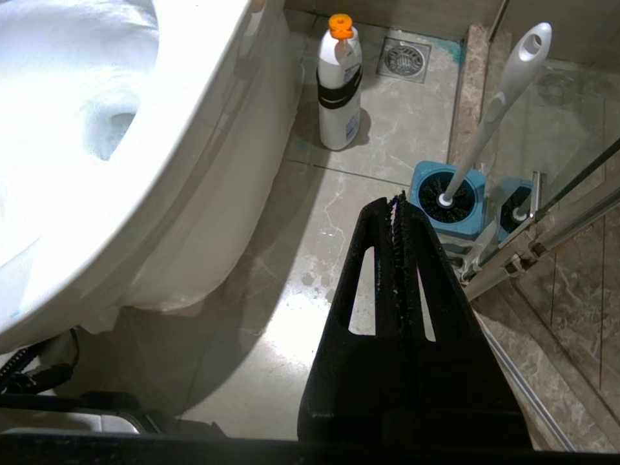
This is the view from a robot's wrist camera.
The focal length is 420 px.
If I'm looking through this camera, how far away is the point at <248, 400>?
Answer:
25.3 inches.
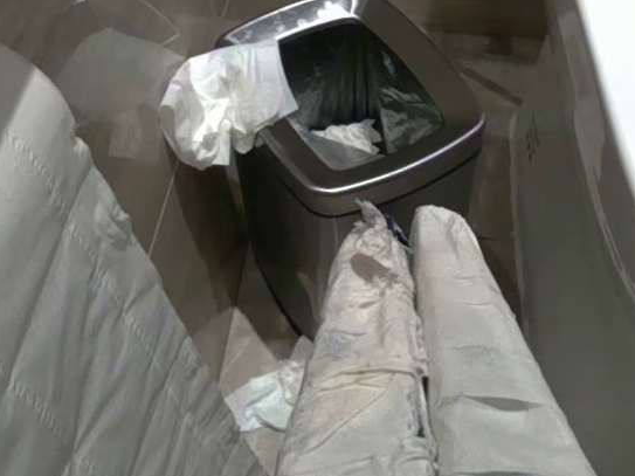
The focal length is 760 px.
If I'm looking through this camera, how far away is the point at <32, 149>?
Answer:
8.3 inches.
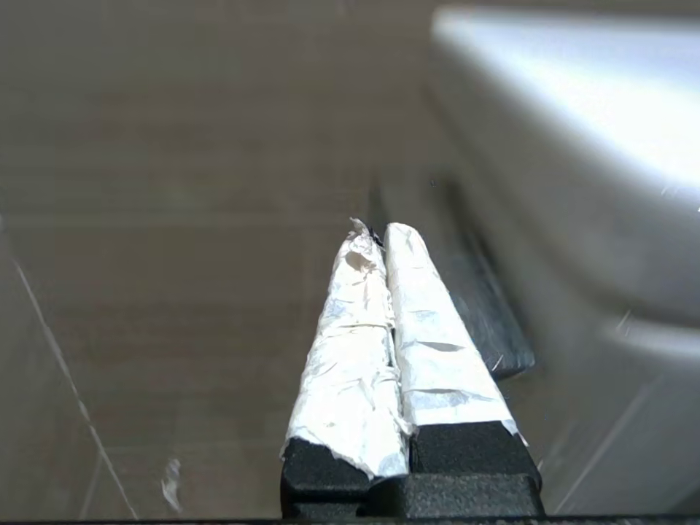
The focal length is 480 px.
If I'm looking through this camera, how far away is the point at <100, 288>?
Answer:
15.5 inches.
